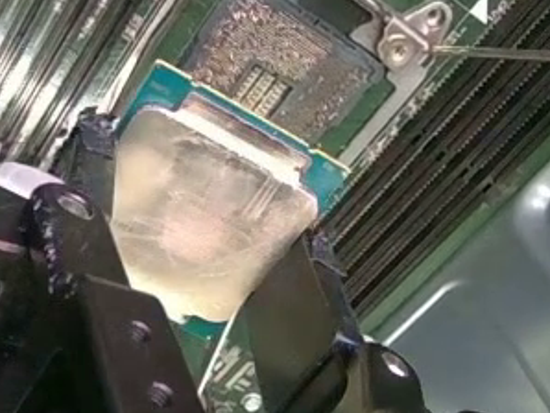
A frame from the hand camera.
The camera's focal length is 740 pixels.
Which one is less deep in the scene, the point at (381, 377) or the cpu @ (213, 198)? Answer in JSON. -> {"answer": "point at (381, 377)"}
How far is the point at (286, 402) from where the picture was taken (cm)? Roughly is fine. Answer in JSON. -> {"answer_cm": 13}
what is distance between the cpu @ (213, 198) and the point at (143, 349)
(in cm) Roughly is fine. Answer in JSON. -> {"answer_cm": 7}
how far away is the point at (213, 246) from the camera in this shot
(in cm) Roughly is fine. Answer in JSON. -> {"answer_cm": 15}
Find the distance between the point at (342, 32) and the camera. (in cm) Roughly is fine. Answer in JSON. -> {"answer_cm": 21}
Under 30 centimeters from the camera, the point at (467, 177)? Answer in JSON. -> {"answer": true}
